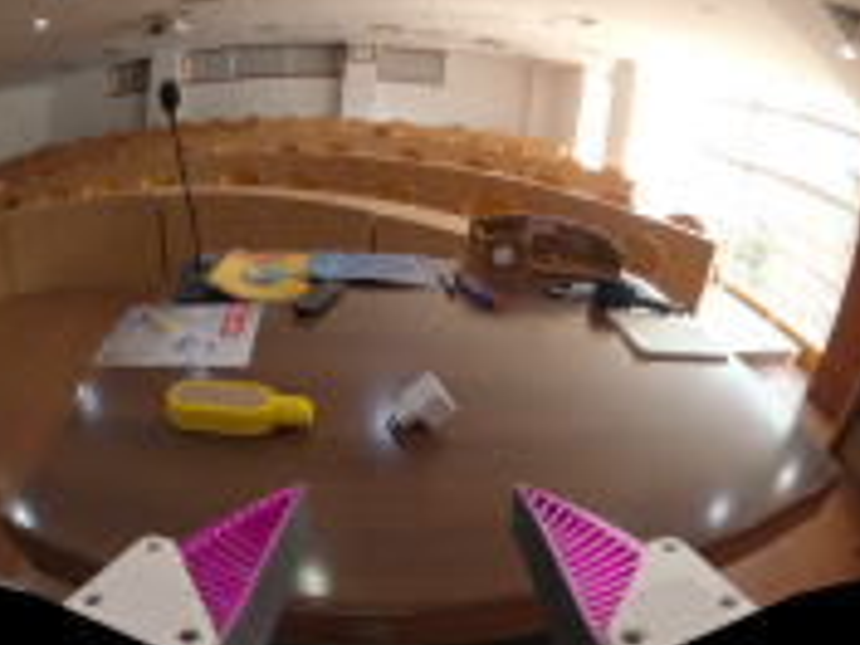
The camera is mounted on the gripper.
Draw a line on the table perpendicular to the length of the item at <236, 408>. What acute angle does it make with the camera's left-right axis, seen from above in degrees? 75
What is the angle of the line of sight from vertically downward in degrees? 63
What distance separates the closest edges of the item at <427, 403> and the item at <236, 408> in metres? 0.10
